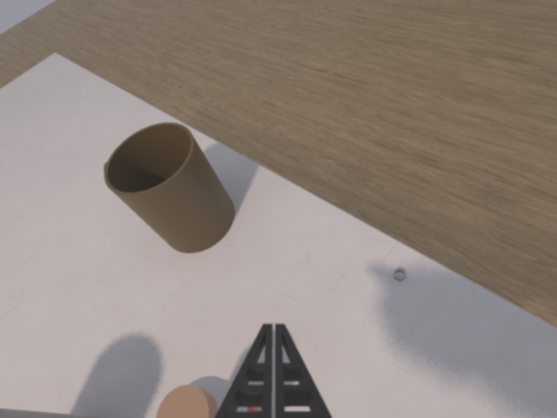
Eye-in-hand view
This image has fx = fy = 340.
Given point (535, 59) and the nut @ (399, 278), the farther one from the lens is point (535, 59).
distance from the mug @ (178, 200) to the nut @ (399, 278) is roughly 196 mm
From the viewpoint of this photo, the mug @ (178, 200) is 284 mm away.
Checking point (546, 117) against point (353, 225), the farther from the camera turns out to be point (546, 117).
